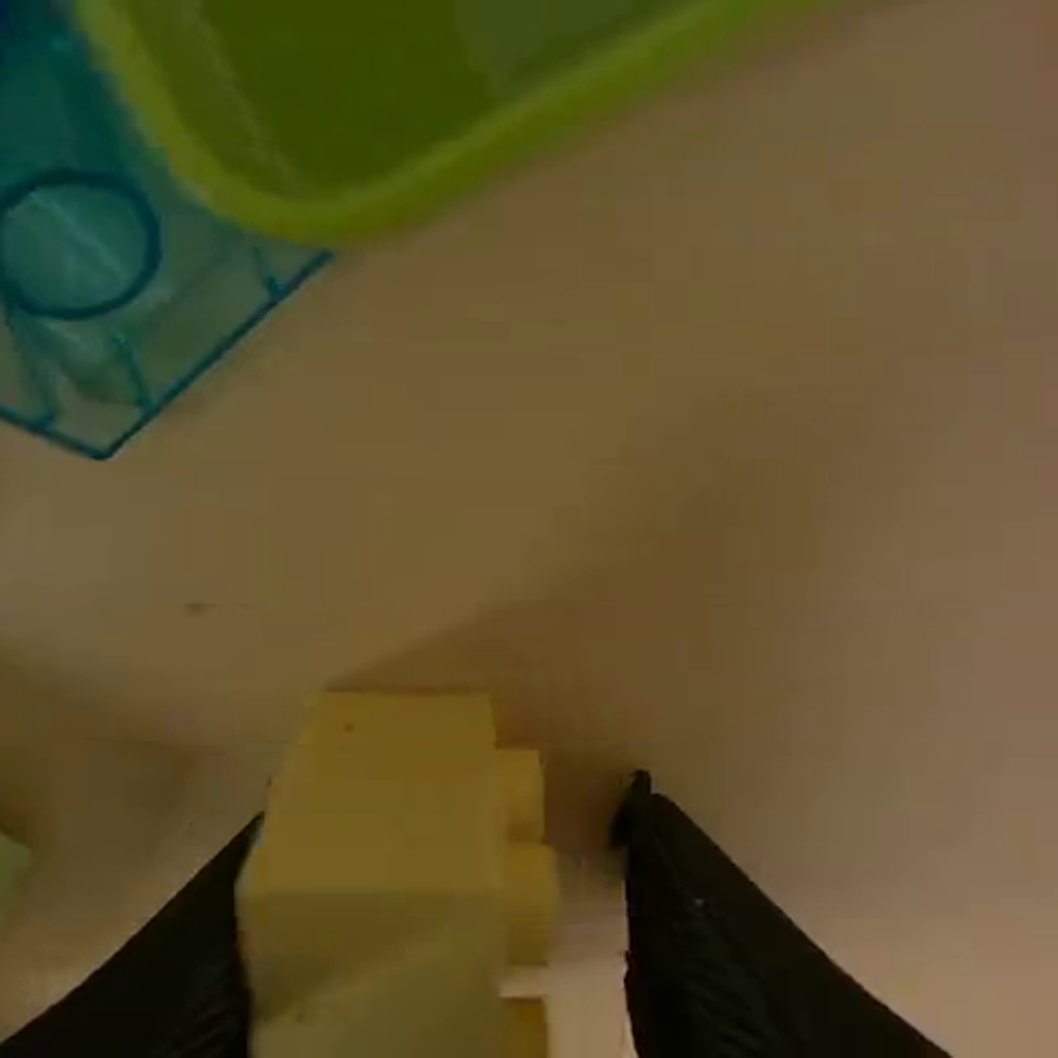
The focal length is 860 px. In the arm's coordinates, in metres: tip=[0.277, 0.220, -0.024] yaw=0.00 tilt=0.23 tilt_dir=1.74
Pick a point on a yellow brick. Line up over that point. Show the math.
Yellow brick: at (378, 871)
Going straight down, the gripper lands at: (465, 832)
Offset right in the image ≈ -0.005 m
Offset up in the image ≈ 0.016 m, after correcting for the viewing angle (in raw pixels, the point is below the landing spot)
Image right, in the arm's axes = (cos(yaw), sin(yaw)) = (cos(0.00), sin(0.00)) = (1.000, 0.000)
Image up, in the arm's axes = (-sin(yaw), cos(yaw)) = (0.000, 1.000)
Move = offset right · image right + offset up · image up = -0.005 · (1.000, 0.000) + 0.016 · (0.000, 1.000) = (-0.005, 0.016) m
Target = tip + move = (0.277, 0.220) + (-0.005, 0.016) = (0.272, 0.236) m
Length of the move = √((-0.005)² + 0.016²) = 0.017 m
Lined up already (within 0.02 m)? 0.017 < 0.02, so yes
